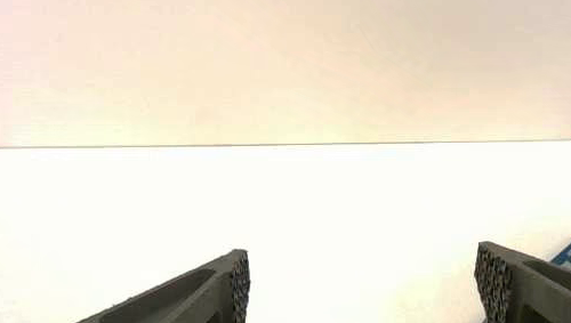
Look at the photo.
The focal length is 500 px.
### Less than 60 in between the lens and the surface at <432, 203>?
yep

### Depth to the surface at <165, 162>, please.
68.4 cm

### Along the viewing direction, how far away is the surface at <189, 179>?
66.6 cm

